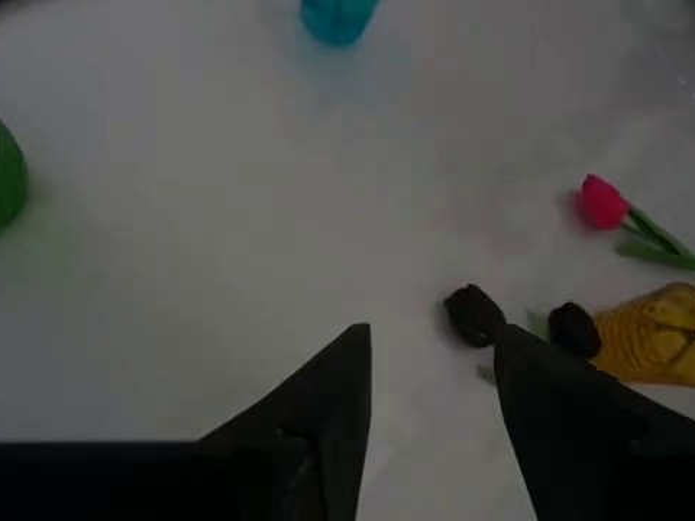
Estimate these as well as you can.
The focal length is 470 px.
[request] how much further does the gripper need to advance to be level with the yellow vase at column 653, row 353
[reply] Close to 18.1 cm.
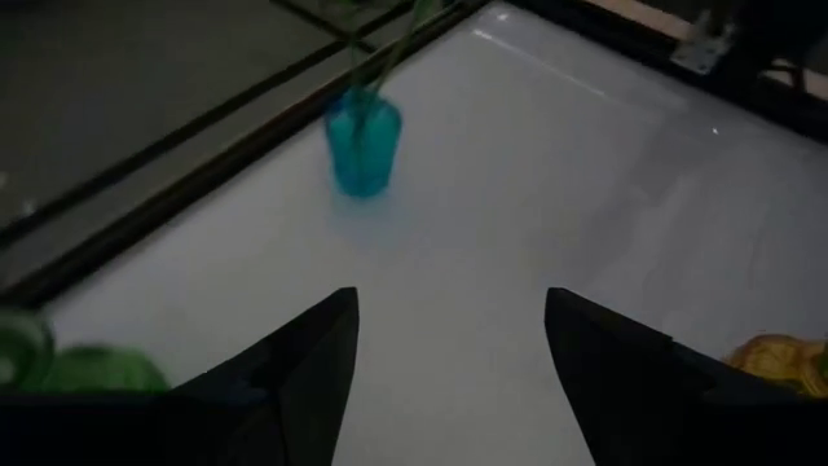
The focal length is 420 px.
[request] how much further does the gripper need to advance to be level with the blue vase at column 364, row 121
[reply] Close to 27.2 cm.
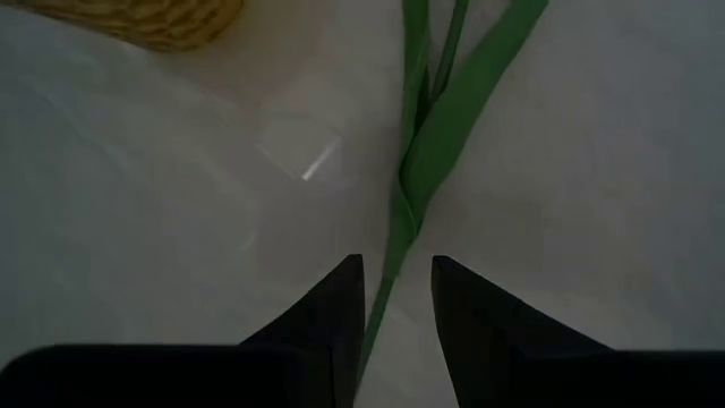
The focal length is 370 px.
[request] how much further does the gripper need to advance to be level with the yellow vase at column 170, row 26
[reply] Close to 2.9 cm.
